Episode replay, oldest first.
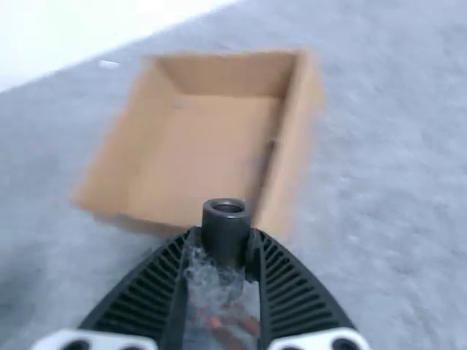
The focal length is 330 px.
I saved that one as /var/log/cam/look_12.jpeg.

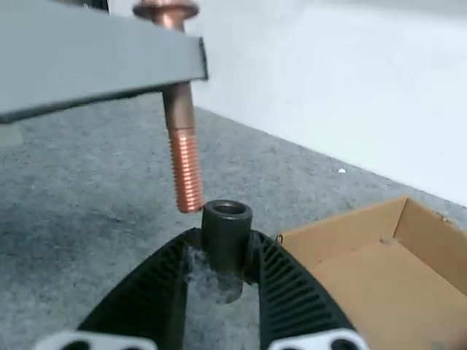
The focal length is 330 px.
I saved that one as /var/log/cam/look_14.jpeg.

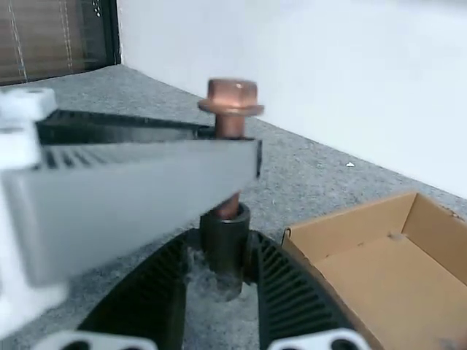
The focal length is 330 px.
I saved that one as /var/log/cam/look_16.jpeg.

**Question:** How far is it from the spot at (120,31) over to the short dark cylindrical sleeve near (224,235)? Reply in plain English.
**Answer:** I get 72.1cm.

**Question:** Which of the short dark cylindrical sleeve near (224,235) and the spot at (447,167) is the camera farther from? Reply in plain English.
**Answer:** The spot at (447,167), I'd say.

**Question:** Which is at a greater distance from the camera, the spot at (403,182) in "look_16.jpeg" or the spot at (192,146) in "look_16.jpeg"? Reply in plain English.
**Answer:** It's the spot at (403,182) in "look_16.jpeg".

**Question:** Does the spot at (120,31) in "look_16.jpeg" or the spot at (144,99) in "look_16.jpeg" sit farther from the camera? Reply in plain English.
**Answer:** The spot at (120,31) in "look_16.jpeg", I'd say.

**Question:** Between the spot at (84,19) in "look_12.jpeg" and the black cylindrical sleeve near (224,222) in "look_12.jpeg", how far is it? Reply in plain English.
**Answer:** Around 40.9cm, point to point.

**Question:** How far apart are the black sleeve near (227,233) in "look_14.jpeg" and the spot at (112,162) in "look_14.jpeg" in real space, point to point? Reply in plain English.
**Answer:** I get 35.1cm.

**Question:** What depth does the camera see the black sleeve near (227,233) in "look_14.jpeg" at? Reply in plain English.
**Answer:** Estimated at 10.8cm.

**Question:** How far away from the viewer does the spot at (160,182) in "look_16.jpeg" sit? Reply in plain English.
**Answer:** Approximately 7.3cm.

